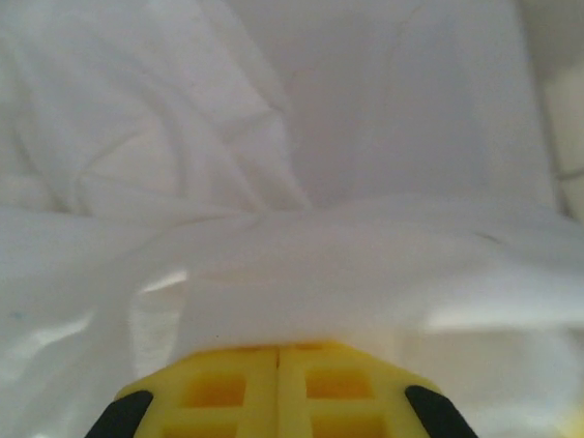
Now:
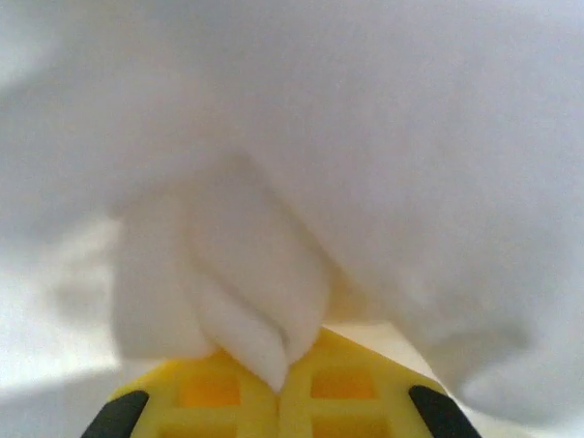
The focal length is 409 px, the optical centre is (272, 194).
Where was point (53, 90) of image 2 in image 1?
out of view
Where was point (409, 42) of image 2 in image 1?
[6, 261]
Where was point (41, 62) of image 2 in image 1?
out of view
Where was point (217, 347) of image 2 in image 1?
moved
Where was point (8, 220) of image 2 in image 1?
out of view
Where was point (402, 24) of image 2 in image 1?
out of view
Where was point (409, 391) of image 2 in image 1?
on the gripper
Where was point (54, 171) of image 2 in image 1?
out of view
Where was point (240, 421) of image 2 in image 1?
on the gripper
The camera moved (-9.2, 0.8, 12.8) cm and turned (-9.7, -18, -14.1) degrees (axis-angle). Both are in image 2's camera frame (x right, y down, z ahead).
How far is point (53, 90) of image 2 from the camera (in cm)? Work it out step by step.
Same point in image 1: out of view, so can't triangulate
Depth by eye ≈ 8.4 cm
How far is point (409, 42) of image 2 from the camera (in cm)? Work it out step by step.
Same point in image 1: (6, 261)
Lens distortion: small
Without the rotation = (6, 261) rotated by (9.7, 18, 14.1) degrees = (163, 144)
Disparity in x = 163 − 409 = -246 px
Pixels from centre = 163 − 272 = -109 px
Depth = (focal length × move right − pixels from centre × move ahead) / disparity = (409 × (-9.2) − (-109) × 12.8) / (-246) = (-3762.8 − (-1395.2)) / (-246) = -2367.6 / (-246) = 9.6 cm
